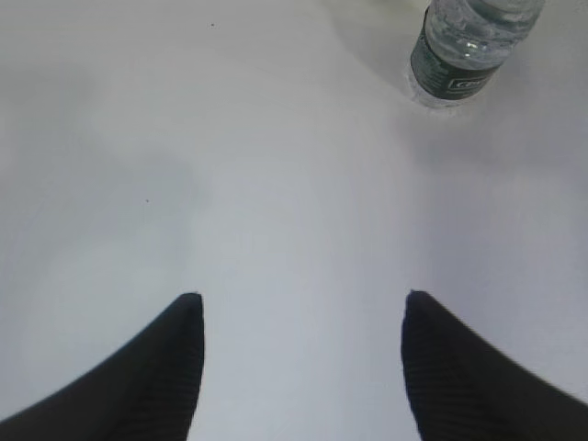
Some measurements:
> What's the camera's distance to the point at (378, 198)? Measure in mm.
Around 364 millimeters.
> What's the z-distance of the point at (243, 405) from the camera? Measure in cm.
It's roughly 35.6 centimeters from the lens.
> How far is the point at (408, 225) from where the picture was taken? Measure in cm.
Looks like 35.9 centimeters.
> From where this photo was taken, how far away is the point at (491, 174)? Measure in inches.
It's 14.1 inches away.
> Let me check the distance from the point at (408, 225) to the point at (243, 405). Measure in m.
Close to 0.192 meters.
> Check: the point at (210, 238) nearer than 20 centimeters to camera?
no
